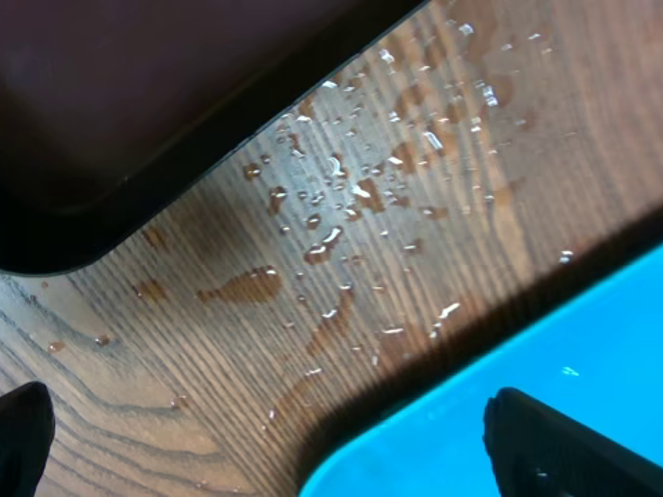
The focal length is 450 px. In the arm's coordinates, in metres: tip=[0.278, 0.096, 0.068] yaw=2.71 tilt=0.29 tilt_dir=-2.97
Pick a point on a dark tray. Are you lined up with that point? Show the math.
Dark tray: pixel (31, 198)
Spot straight below the gripper: (219, 281)
Gap right in the picture ≈ -0.058 m
Gap up in the picture ≈ 0.034 m
Picture right, in the arm's axes = (cos(yaw), sin(yaw)) = (cos(2.71), sin(2.71)) = (-0.908, 0.418)
Picture up, in the arm's axes = (-sin(yaw), cos(yaw)) = (-0.418, -0.908)
Move = gap right * picture right + gap up * picture up = -0.058 * (-0.908, 0.418) + 0.034 * (-0.418, -0.908) = (0.038, -0.055) m
Target = tip + move = (0.278, 0.096) + (0.038, -0.055) = (0.316, 0.041) m
Distance to move = sqrt(0.038^2 + (-0.055)^2) = 0.067 m
Lined up (within 0.02 m)? 0.067 >= 0.02, so no
